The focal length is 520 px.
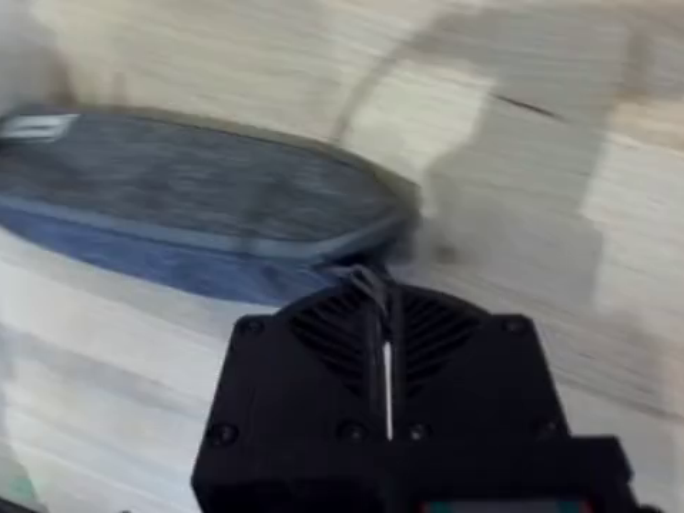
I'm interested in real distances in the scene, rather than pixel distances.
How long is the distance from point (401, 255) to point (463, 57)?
10.7cm

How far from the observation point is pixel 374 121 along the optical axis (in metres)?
0.27

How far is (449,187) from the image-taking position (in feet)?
0.88

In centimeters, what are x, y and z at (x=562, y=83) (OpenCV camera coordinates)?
(10.5, -8.3, 24.2)

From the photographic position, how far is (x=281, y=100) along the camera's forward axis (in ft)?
0.91

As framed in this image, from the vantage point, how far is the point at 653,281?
0.844ft

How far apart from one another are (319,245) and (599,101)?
0.15 metres

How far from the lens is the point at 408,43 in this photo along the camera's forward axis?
0.25 m

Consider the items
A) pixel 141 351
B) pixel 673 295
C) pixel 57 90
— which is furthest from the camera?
pixel 141 351

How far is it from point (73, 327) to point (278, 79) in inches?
8.38

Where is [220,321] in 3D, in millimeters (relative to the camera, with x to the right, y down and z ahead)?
(-74, 40, 325)

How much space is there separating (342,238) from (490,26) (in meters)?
0.13

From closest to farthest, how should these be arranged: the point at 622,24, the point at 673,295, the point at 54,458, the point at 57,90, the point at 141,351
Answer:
1. the point at 622,24
2. the point at 673,295
3. the point at 57,90
4. the point at 141,351
5. the point at 54,458

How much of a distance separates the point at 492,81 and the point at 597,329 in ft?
0.47

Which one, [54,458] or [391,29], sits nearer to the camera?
[391,29]

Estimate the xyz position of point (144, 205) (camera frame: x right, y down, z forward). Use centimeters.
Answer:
(-8.6, -2.2, 23.4)

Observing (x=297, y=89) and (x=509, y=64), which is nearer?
(x=509, y=64)

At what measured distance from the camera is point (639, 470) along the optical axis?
289 mm

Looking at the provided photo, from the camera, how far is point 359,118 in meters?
0.27

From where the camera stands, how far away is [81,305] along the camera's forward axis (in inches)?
13.64

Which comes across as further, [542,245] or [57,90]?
[57,90]

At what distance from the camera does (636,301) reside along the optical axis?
26.2cm

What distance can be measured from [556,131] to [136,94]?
0.740 ft
